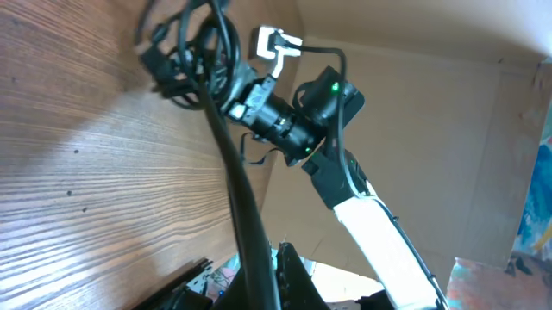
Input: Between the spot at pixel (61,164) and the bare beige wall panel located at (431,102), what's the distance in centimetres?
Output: 95
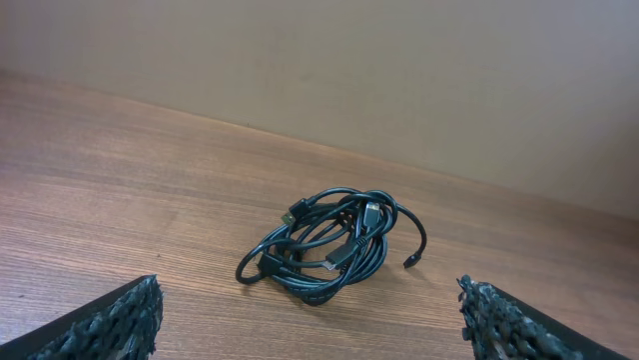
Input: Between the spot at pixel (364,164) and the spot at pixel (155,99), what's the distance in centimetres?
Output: 40
